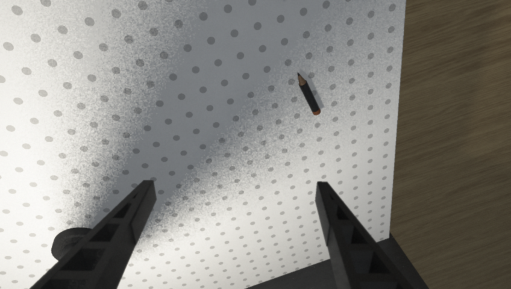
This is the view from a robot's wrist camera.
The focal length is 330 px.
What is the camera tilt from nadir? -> approx. 39°
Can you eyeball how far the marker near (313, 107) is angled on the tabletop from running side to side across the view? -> approx. 62°
